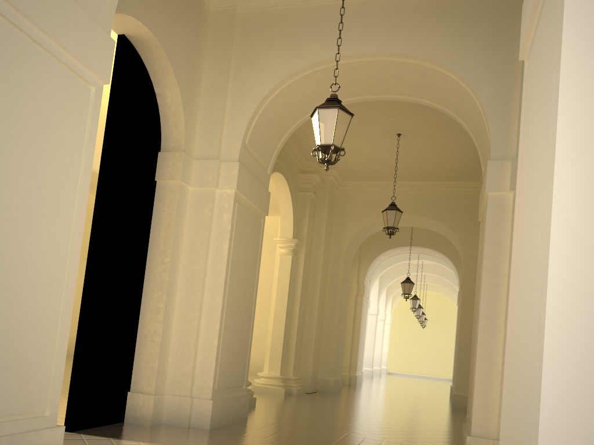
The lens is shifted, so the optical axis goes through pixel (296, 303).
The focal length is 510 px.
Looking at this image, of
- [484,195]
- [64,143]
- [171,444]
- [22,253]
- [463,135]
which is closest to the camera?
[22,253]

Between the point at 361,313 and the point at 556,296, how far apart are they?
17.9m

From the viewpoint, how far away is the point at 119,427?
6.81 metres

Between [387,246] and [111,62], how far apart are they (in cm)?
1621

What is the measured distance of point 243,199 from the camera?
8.00 m

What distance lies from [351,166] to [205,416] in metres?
9.52

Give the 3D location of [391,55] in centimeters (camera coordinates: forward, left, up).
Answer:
(731, -136, 356)

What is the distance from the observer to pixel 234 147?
7750 millimetres

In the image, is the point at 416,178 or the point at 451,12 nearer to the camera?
the point at 451,12

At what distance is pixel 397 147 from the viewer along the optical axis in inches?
477

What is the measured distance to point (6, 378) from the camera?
3893mm

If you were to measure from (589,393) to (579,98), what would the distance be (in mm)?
1290

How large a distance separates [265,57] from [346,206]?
8.50 meters

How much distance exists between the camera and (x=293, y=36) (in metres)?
7.68

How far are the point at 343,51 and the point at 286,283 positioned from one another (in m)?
7.37

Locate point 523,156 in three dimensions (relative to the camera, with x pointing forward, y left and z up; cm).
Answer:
(333, -149, 96)

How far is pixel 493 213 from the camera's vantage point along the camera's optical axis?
6.60 meters

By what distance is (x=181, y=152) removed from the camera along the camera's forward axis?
748 cm

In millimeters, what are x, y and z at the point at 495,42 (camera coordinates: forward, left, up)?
(6838, -2674, 3516)

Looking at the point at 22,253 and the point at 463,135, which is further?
the point at 463,135

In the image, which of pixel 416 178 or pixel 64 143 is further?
pixel 416 178

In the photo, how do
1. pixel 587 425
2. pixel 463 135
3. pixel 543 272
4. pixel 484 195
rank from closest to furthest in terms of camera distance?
pixel 587 425 → pixel 543 272 → pixel 484 195 → pixel 463 135

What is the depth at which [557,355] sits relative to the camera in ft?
7.07
